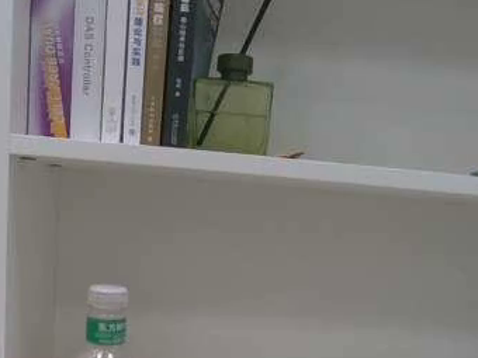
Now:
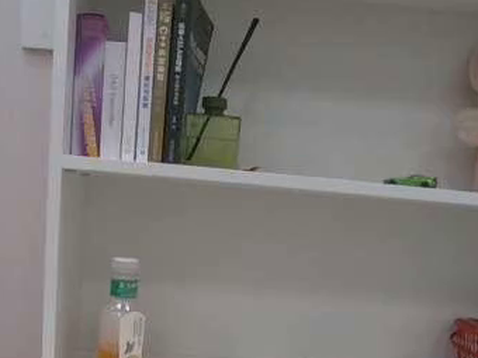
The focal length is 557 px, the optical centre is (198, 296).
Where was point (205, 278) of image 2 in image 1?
[220, 305]
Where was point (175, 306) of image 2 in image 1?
[178, 342]
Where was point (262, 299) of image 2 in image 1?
[294, 332]
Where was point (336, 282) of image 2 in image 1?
[392, 310]
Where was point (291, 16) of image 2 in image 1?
out of view
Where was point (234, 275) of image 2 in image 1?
[257, 301]
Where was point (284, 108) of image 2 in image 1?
[327, 77]
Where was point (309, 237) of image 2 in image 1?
[358, 251]
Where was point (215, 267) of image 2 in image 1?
[233, 290]
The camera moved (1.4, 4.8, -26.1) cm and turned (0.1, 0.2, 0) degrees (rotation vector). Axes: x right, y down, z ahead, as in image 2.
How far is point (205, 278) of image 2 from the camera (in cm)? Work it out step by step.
In image 1: (220, 305)
Lens distortion: small
Corrected for the turn = (220, 305) rotated by (-0.1, -0.2, 0) degrees = (218, 306)
Parallax in y = 306 - 278 = 28 px
Pixels from centre = 306 - 296 = 10 px
Depth = (focal length * move down - pixels from centre * move ahead) / parallax = (557 * 4.8 - 10 * (-26.1)) / 28 = (2673.6 - (-261)) / 28 = 2934.6 / 28 = 104.8 cm
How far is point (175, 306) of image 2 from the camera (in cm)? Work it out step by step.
In image 1: (178, 342)
Lens distortion: small
Corrected for the turn = (178, 342) rotated by (-0.1, -0.2, 0) degrees = (176, 343)
Parallax in y = 343 - 306 = 37 px
Pixels from centre = 343 - 296 = 47 px
Depth = (focal length * move down - pixels from centre * move ahead) / parallax = (557 * 4.8 - 47 * (-26.1)) / 37 = (2673.6 - (-1226.7)) / 37 = 3900.3 / 37 = 105.4 cm
